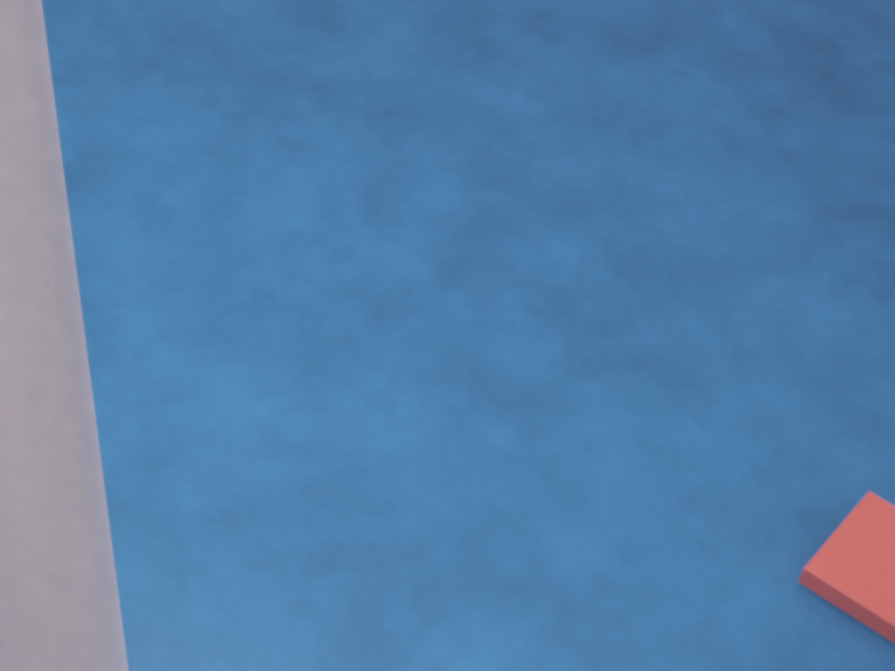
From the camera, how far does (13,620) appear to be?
18.75 inches

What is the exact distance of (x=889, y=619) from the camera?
888 millimetres

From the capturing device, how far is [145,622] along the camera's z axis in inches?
33.53

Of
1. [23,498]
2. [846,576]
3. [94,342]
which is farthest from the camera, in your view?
[94,342]

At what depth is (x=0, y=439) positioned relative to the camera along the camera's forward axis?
0.430m

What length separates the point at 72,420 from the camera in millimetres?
451

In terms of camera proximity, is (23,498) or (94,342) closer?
(23,498)

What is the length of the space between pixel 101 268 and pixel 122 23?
0.242 metres

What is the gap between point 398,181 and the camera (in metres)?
1.108

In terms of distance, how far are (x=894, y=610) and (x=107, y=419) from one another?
0.416 metres

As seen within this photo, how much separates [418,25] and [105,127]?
0.241m

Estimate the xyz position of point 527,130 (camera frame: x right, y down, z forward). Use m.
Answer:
(0.052, -0.133, 1.160)

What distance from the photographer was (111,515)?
2.936ft

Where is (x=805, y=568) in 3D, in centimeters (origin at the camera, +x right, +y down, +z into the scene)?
(18.2, 11.8, 90.6)

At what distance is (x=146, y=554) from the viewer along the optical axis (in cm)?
88.1

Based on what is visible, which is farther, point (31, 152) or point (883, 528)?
point (883, 528)

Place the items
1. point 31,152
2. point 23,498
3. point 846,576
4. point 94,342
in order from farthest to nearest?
point 94,342, point 846,576, point 23,498, point 31,152

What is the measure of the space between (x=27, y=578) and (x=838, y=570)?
0.538 metres

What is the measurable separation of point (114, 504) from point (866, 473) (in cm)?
40.5

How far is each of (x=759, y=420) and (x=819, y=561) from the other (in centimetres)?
11.2

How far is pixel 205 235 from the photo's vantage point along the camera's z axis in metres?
1.052

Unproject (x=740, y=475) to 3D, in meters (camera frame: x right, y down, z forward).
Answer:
(0.159, 0.076, 0.965)
